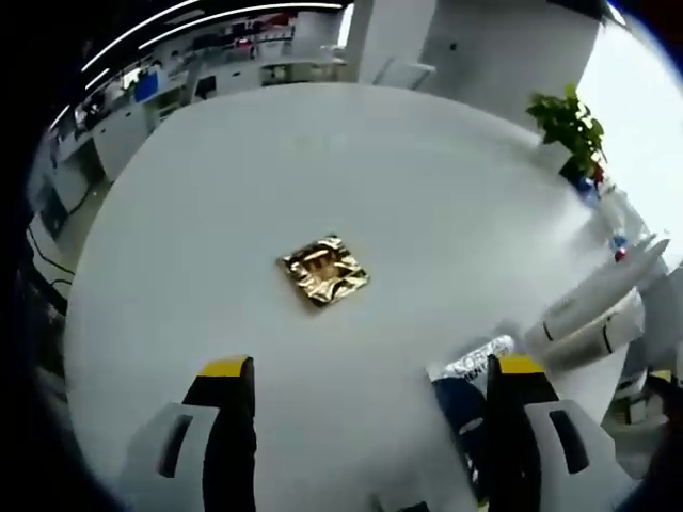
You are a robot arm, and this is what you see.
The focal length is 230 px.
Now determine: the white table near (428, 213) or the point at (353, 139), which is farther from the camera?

the point at (353, 139)

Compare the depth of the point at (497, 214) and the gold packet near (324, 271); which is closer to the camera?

the gold packet near (324, 271)

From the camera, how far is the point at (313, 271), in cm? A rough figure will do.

20 centimeters

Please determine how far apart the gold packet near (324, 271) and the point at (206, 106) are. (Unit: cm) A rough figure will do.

74 centimeters

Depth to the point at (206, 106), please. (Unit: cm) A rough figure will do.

46 centimeters

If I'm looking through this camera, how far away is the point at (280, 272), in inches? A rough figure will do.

8 inches

